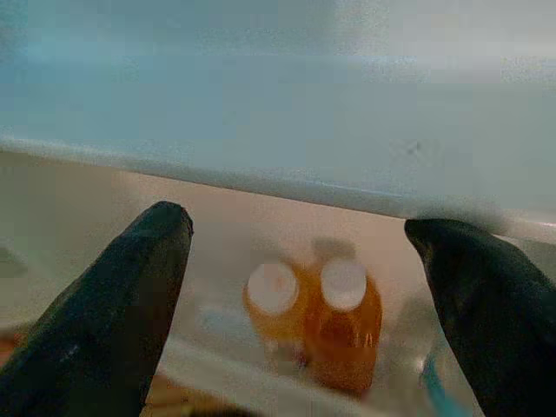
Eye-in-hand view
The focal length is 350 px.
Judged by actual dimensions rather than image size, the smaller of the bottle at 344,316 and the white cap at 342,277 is the white cap.
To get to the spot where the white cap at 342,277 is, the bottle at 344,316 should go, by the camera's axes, 0.3cm to the left, 2.6cm up and 0.7cm back.
